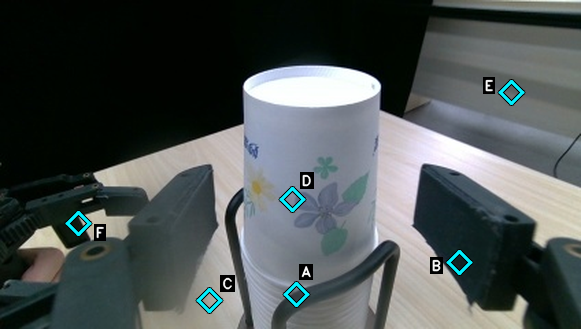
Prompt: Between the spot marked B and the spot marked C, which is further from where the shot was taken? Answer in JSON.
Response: {"result": "spot marked C"}

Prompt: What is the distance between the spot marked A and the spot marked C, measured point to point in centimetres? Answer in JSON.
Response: {"result_cm": 16.8}

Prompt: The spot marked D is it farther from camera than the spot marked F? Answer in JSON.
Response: {"result": false}

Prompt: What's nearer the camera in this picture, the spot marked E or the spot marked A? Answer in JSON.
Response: {"result": "spot marked A"}

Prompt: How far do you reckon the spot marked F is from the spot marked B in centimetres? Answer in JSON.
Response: {"result_cm": 26.2}

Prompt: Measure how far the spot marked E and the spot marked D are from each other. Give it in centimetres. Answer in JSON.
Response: {"result_cm": 153.6}

